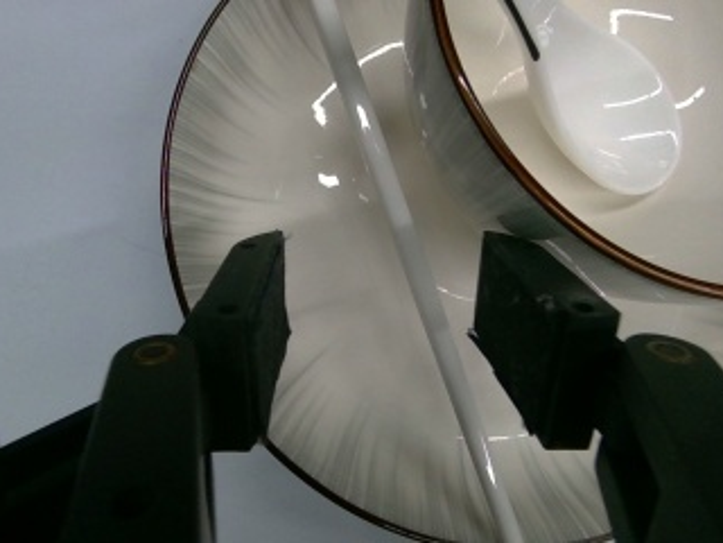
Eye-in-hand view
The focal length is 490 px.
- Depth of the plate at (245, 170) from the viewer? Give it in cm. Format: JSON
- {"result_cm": 13.6}
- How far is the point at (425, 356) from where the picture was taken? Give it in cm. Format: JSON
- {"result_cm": 14.5}
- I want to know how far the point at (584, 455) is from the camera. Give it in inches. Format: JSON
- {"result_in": 5.4}
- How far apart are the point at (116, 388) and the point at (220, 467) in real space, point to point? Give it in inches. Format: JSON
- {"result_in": 3.3}
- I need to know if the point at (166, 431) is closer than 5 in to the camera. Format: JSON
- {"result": true}
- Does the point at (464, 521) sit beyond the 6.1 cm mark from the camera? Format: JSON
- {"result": true}
